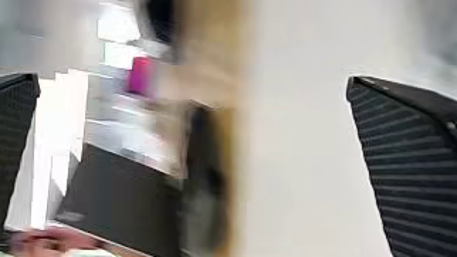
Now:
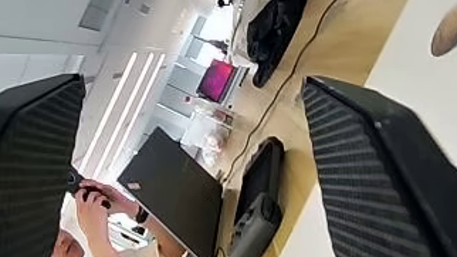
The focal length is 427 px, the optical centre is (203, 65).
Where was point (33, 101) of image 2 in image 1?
on the gripper
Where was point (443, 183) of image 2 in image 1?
on the gripper
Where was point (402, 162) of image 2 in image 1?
on the gripper
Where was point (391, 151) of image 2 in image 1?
on the gripper
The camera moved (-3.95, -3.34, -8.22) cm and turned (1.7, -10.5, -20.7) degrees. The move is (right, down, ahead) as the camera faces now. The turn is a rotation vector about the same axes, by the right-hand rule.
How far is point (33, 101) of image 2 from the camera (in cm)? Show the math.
Match in image 1: it moves with the camera, so can't triangulate
Depth by eye ≈ 7.8 cm
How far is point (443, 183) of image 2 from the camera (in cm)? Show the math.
Match in image 1: it moves with the camera, so can't triangulate
Depth by eye ≈ 6.1 cm
